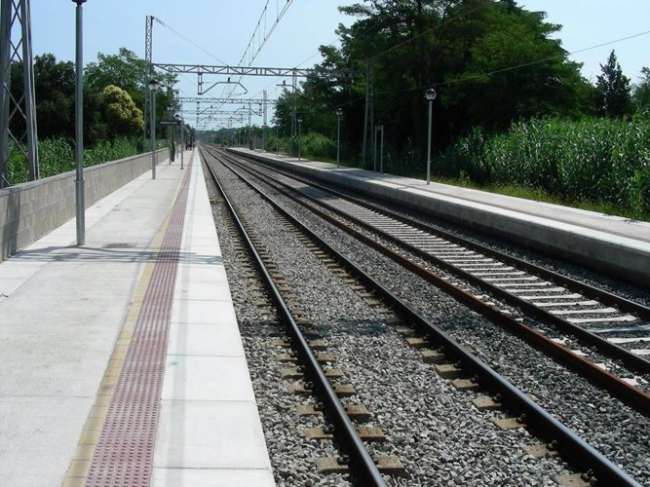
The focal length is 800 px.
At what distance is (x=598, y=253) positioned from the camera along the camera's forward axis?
13249mm

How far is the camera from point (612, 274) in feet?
42.4

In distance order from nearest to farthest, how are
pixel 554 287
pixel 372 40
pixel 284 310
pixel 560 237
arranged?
pixel 284 310, pixel 554 287, pixel 560 237, pixel 372 40

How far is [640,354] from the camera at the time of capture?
7.87 meters

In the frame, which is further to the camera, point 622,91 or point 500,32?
point 622,91

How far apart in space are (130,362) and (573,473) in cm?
357

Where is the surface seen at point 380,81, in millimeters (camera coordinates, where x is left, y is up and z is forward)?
(-3220, 9405, 46570)

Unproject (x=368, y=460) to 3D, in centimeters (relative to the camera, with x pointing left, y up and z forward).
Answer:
(-27, -132, 491)

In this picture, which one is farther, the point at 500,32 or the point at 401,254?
the point at 500,32

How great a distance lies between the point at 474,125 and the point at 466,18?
214 inches

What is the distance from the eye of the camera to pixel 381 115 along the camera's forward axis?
51825 mm

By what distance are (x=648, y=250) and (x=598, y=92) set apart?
5324 centimetres

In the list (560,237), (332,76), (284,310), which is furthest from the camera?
(332,76)

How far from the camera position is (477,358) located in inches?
286

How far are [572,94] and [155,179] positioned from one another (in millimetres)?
19725

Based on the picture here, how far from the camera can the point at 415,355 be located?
7749 mm

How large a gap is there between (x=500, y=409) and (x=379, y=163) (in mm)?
40117

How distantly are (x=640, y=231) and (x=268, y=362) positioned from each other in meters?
10.1

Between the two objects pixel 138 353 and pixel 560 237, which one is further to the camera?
pixel 560 237

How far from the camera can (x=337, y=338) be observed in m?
8.42

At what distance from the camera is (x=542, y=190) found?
24.9m

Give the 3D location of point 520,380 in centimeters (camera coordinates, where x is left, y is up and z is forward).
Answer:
(-170, -119, 701)

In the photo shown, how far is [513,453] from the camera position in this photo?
535cm
